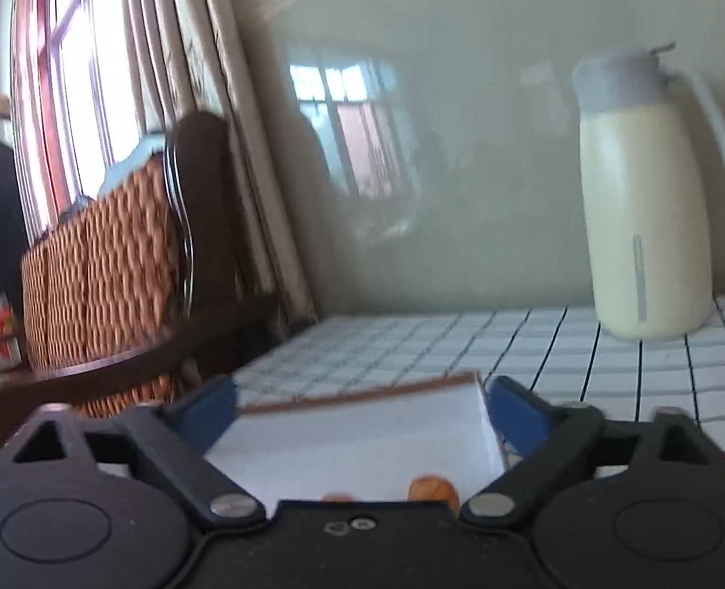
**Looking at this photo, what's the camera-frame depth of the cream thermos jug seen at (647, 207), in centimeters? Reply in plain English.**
Relative to the camera, the cream thermos jug seen at (647, 207) sits at a depth of 31.7 cm.

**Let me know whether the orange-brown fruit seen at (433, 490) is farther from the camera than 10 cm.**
Yes

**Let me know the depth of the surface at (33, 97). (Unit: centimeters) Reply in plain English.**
Measured from the camera, the surface at (33, 97) is 143.8 cm away.

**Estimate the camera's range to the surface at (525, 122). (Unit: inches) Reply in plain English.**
In camera coordinates, the surface at (525, 122) has a depth of 19.0 in.

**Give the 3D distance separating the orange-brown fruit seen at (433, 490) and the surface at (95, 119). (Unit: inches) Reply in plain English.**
The surface at (95, 119) lies at a distance from the orange-brown fruit seen at (433, 490) of about 64.1 in.

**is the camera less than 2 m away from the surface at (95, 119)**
Yes

